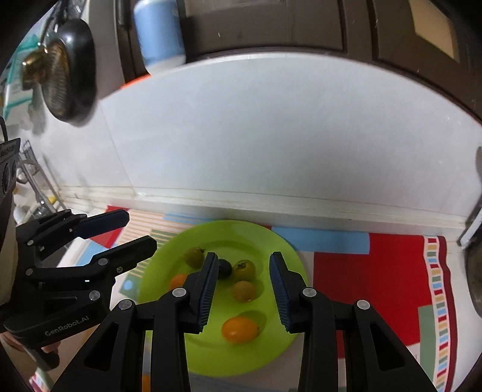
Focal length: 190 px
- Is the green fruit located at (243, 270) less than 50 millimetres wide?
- yes
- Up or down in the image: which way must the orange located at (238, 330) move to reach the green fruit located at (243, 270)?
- up
